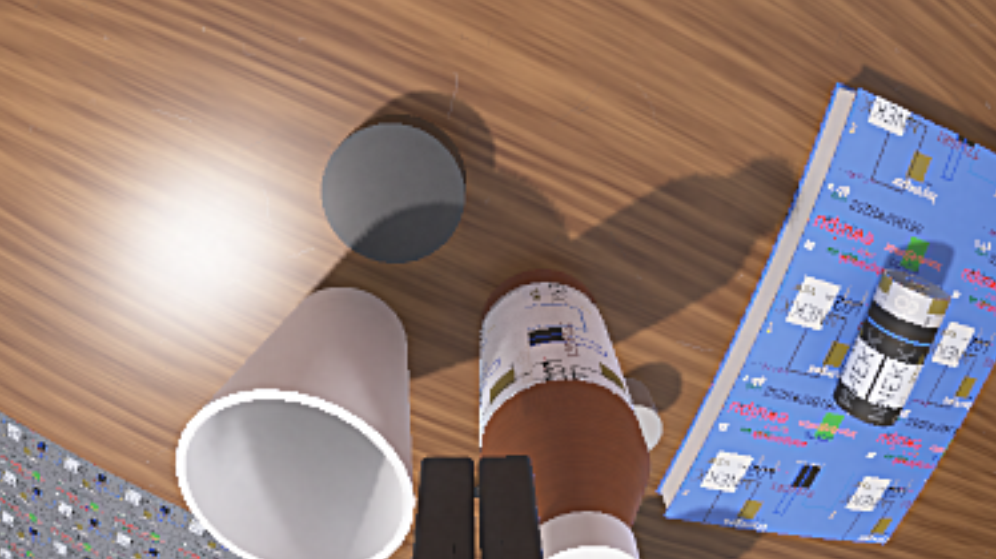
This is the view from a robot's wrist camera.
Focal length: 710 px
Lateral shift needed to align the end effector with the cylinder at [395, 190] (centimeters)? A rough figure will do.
3 cm to the left.
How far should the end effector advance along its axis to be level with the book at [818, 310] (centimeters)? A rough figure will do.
17 cm ahead.
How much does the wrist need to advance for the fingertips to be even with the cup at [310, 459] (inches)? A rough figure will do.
6 in from the fingertips.
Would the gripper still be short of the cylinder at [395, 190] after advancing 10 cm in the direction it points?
yes
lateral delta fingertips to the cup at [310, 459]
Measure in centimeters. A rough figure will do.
Maybe 7 cm to the left.
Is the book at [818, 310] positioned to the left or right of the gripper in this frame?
It's right for the book at [818, 310].
